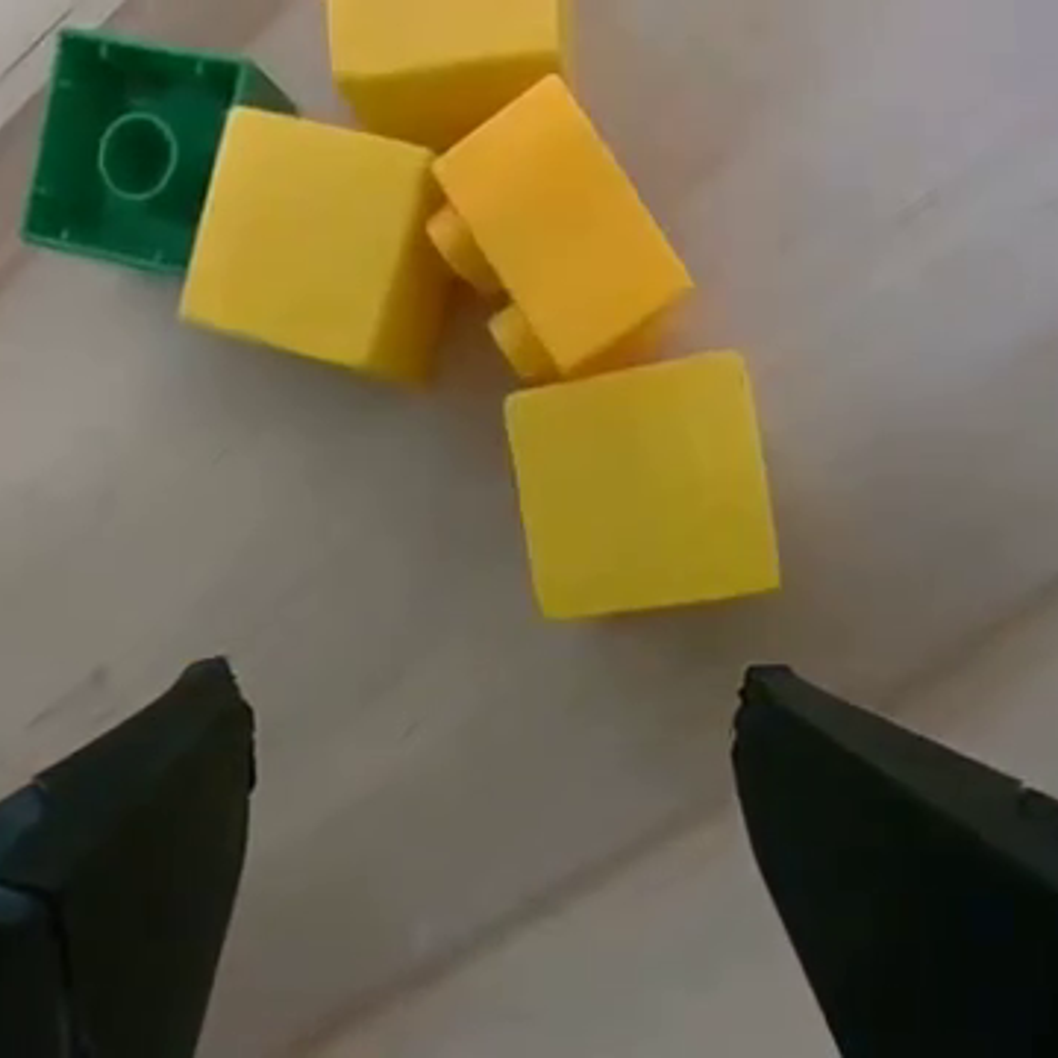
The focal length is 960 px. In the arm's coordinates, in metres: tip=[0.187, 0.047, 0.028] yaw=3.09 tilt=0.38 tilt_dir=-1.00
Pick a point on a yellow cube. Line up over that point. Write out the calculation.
Yellow cube: at (315, 268)
Going straight down, the gripper lands at: (537, 645)
Gap right in the image ≈ -0.026 m
Gap up in the image ≈ 0.054 m
Image right, in the arm's axes = (cos(yaw), sin(yaw)) = (cos(3.09), sin(3.09)) = (-0.999, 0.052)
Image up, in the arm's axes = (-sin(yaw), cos(yaw)) = (-0.052, -0.999)
Move = gap right * image right + gap up * image up = -0.026 * (-0.999, 0.052) + 0.054 * (-0.052, -0.999) = (0.023, -0.055) m
Goal = tip + move = (0.187, 0.047) + (0.023, -0.055) = (0.210, -0.008) m
Length of the move = sqrt(0.023^2 + (-0.055)^2) = 0.060 m
Already lined up (within 0.02 m)? 0.060 >= 0.02, so no
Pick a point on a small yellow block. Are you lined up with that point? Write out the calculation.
Small yellow block: at (642, 474)
Going straight down, the gripper lands at: (537, 645)
Gap right in the image ≈ 0.016 m
Gap up in the image ≈ 0.027 m
Image right, in the arm's axes = (cos(yaw), sin(yaw)) = (cos(3.09), sin(3.09)) = (-0.999, 0.052)
Image up, in the arm's axes = (-sin(yaw), cos(yaw)) = (-0.052, -0.999)
Move = gap right * image right + gap up * image up = 0.016 * (-0.999, 0.052) + 0.027 * (-0.052, -0.999) = (-0.017, -0.026) m
Goal = tip + move = (0.187, 0.047) + (-0.017, -0.026) = (0.170, 0.021) m
Length of the move = sqrt((-0.017)^2 + (-0.026)^2) = 0.031 m
Lined up (within 0.02 m)? 0.031 >= 0.02, so no
